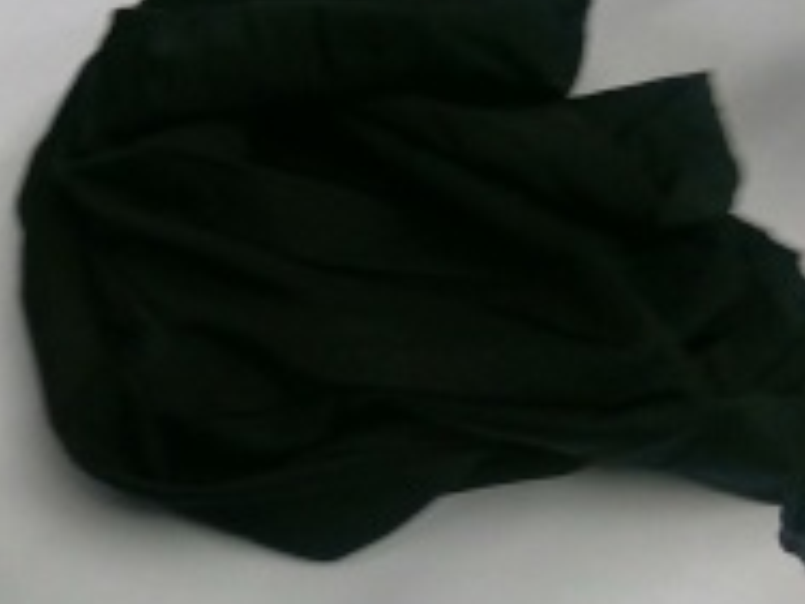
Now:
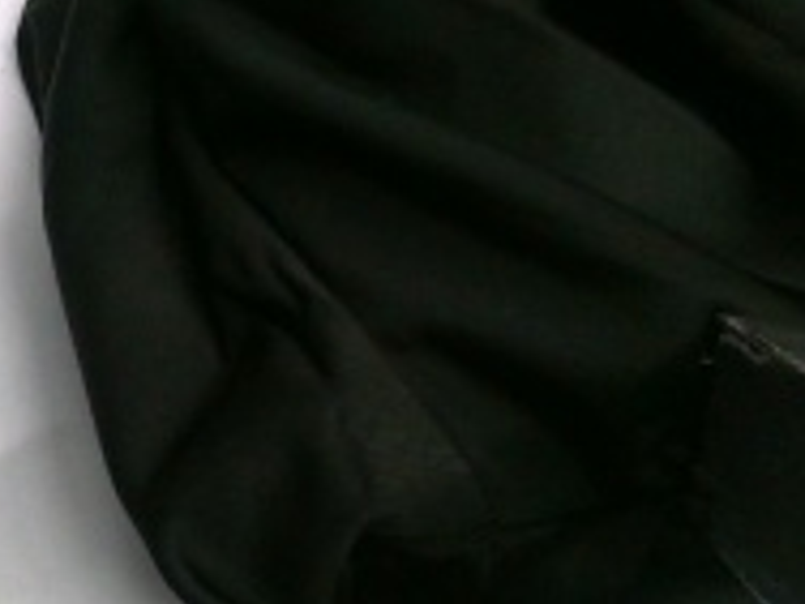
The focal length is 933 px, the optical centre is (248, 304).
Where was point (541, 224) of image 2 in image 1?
[245, 264]
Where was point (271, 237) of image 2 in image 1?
[126, 292]
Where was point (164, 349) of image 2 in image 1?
[75, 355]
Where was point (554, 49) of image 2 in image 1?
[250, 174]
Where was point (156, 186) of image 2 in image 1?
[75, 276]
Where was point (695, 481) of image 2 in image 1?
[330, 380]
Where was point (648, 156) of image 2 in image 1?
[311, 219]
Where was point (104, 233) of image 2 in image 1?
[48, 303]
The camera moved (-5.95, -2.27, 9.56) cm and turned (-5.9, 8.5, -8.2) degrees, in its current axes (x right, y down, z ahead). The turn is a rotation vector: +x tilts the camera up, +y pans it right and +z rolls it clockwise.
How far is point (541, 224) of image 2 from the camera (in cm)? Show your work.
Match in image 1: (245, 264)
Lens distortion: small
Without the rotation = (245, 264) rotated by (5.9, -8.5, 8.2) degrees = (118, 156)
Parallax in x = 118 - 541 = -423 px
Pixels from centre = 118 - 248 = -130 px
Depth = (focal length · move right - pixels from centre · move ahead) / parallax = (933 · (-5.95) - (-130) · 9.56) / (-423) = (-5551.35 - (-1242.8)) / (-423) = -4308.55 / (-423) = 10.2 cm
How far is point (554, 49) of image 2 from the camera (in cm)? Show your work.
Match in image 1: (250, 174)
Lens distortion: small
Without the rotation = (250, 174) rotated by (5.9, -8.5, 8.2) degrees = (136, 64)
Parallax in x = 136 - 554 = -418 px
Pixels from centre = 136 - 248 = -112 px
Depth = (focal length · move right - pixels from centre · move ahead) / parallax = (933 · (-5.95) - (-112) · 9.56) / (-418) = (-5551.35 - (-1070.72)) / (-418) = -4480.63 / (-418) = 10.7 cm
